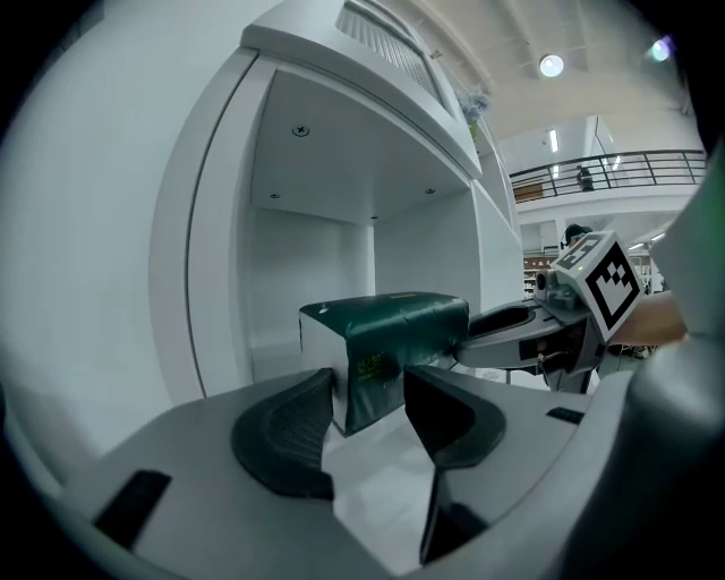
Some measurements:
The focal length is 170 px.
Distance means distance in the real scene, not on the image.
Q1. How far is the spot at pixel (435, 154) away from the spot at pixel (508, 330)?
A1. I'd say 17.7 centimeters.

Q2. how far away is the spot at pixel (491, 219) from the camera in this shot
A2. That's 30.9 centimeters.

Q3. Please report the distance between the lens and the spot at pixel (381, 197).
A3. Its depth is about 22.9 centimeters.

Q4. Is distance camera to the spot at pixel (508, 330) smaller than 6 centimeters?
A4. No

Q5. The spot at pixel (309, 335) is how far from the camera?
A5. About 10.4 centimeters from the camera.

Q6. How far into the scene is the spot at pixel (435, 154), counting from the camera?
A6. I'd estimate 13.6 centimeters.

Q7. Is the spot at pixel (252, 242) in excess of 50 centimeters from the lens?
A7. No

